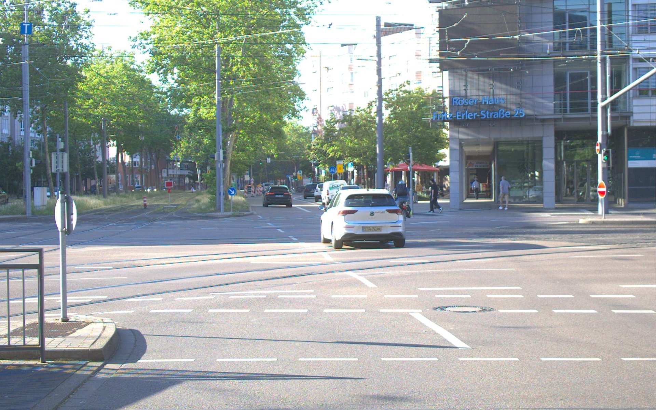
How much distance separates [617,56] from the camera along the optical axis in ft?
203

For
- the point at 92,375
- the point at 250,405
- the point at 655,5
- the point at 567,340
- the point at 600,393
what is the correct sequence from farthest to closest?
1. the point at 655,5
2. the point at 567,340
3. the point at 92,375
4. the point at 600,393
5. the point at 250,405

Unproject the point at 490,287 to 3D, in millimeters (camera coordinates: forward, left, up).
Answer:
(17497, -2462, -1281)

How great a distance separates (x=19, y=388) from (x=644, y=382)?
4.84m

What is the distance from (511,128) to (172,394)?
56.4m

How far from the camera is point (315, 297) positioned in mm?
16064

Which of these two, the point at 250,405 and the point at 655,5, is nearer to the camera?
the point at 250,405

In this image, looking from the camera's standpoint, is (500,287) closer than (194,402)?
No

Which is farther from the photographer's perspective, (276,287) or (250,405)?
(276,287)

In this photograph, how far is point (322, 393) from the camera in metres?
8.62

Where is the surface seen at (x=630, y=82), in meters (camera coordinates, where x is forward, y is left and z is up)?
(68.05, -17.74, 6.85)

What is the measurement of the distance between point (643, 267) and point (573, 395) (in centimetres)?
1280

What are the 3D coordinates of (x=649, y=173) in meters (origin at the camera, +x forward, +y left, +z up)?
(62.37, -17.25, 1.47)

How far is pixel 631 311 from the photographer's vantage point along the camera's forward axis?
46.9ft

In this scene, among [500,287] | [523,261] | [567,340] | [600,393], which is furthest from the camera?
[523,261]

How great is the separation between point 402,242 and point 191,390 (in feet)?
61.9

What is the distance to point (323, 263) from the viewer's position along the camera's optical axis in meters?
23.0

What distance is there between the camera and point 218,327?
12712mm

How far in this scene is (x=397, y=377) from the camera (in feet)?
30.8

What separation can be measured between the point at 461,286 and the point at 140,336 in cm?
679

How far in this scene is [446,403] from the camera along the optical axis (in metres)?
8.29

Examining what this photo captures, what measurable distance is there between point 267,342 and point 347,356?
1.16 m

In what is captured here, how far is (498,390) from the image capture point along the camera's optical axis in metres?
8.78
